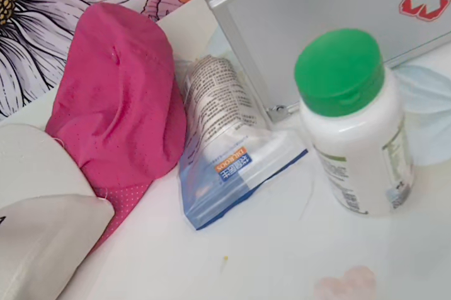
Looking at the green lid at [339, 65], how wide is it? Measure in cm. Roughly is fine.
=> 4 centimetres wide.
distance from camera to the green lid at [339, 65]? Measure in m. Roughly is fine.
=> Depth: 0.19 metres.
